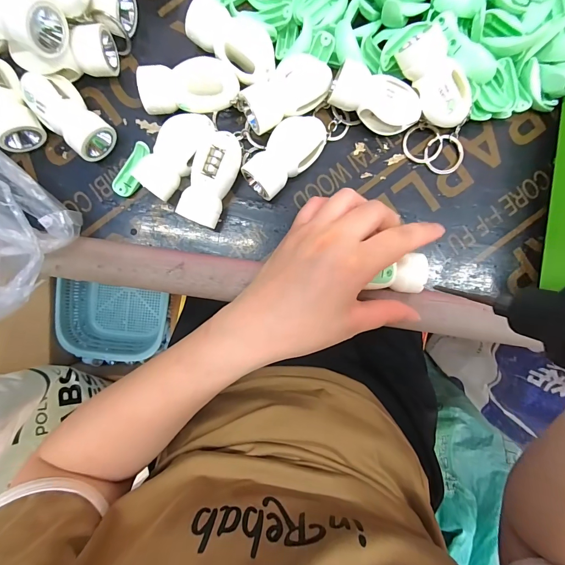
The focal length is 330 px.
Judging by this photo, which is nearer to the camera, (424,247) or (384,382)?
(424,247)

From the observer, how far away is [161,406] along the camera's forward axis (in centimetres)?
24.1

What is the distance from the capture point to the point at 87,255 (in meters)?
0.240

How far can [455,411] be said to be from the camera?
2.364 ft

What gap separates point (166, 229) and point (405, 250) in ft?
0.573

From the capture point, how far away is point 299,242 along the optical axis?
21.2 cm

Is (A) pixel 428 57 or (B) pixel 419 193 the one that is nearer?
(A) pixel 428 57

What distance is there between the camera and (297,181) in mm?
254

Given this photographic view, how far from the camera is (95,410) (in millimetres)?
261

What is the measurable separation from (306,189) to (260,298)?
0.098 m

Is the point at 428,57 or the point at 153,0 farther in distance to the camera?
the point at 153,0

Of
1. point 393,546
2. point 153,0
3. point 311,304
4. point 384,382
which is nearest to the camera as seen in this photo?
point 311,304

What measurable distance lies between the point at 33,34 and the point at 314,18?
180mm

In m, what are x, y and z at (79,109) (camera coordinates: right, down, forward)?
(-0.141, -0.121, 0.227)

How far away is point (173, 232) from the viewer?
0.829ft

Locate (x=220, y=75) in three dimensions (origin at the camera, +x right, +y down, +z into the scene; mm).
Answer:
(-43, -144, 226)

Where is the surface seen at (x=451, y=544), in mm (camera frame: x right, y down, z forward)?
(303, 470, 585)

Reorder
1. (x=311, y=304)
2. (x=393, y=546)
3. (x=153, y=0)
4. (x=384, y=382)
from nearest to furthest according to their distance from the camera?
(x=311, y=304), (x=393, y=546), (x=153, y=0), (x=384, y=382)

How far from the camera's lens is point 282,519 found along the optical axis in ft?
0.781

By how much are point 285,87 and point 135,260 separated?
164 mm

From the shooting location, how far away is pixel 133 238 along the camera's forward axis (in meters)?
0.253

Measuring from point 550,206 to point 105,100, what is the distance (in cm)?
34.5

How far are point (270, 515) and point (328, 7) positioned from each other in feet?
1.219
